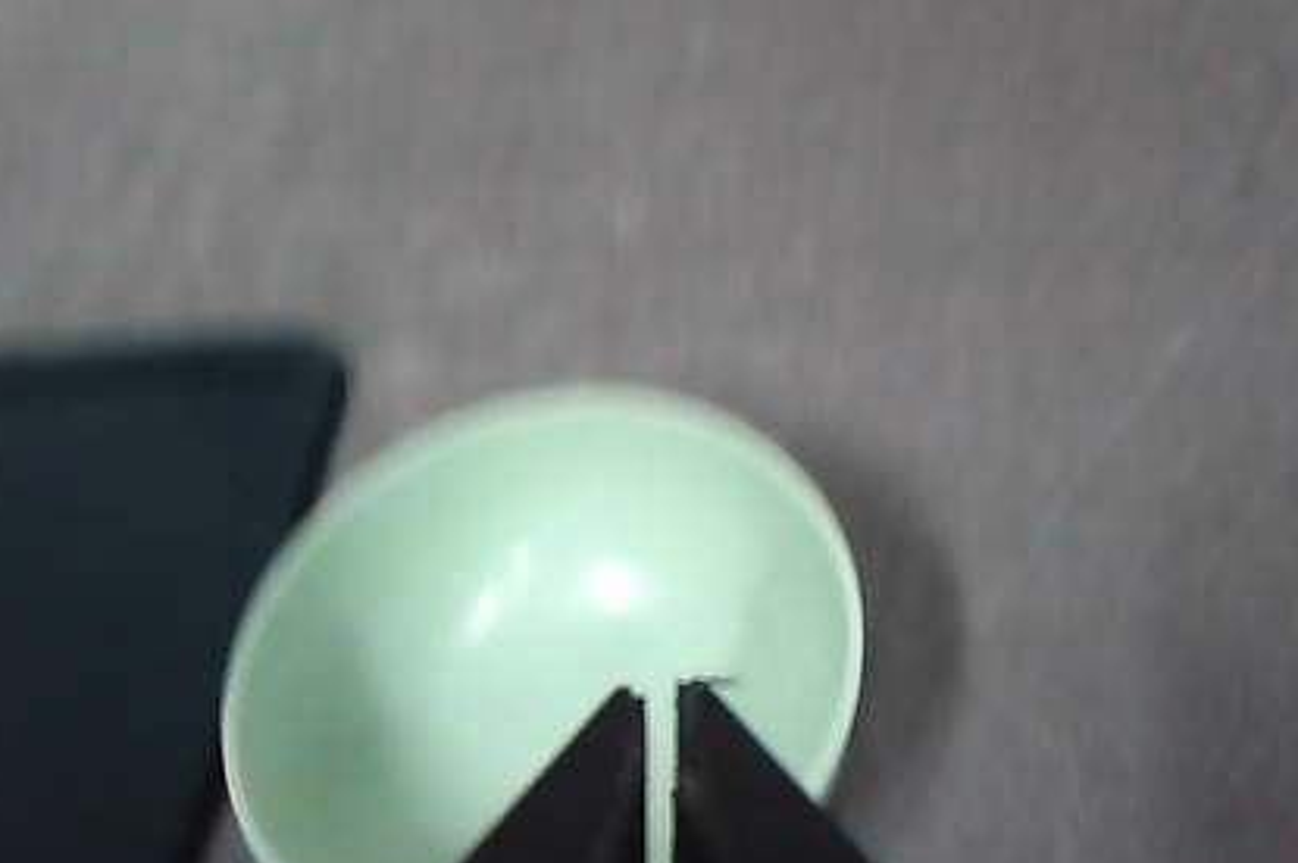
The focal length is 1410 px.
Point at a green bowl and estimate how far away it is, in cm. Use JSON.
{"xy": [561, 545], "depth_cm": 36.2}
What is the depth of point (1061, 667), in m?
0.34
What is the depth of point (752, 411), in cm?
40.8
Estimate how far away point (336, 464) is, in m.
0.42
